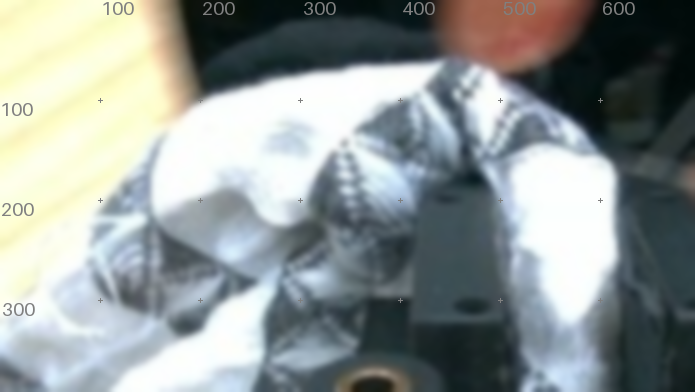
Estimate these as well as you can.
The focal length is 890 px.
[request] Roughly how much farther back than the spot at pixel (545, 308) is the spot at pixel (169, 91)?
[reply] Approx. 225 mm.
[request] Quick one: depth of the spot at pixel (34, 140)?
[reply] Approx. 305 mm.
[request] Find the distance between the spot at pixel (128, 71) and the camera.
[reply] Approx. 327 mm.
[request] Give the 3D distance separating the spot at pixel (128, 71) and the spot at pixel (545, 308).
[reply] Approx. 263 mm.
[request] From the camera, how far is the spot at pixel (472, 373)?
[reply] Approx. 73 mm.
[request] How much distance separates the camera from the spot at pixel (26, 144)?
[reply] Approx. 304 mm.
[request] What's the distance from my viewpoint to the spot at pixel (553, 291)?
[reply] Approx. 87 mm.
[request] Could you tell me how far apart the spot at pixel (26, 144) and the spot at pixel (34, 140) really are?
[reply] Approx. 3 mm.
